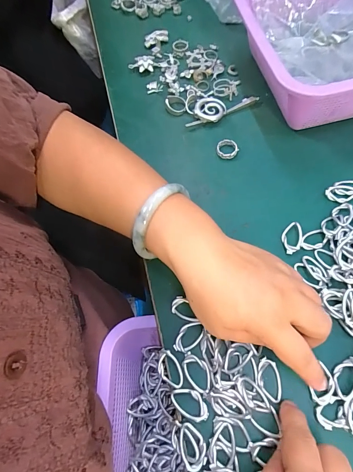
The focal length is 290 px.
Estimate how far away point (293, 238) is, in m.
0.281
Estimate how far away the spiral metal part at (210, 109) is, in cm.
35.8
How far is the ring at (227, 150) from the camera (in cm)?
33.5
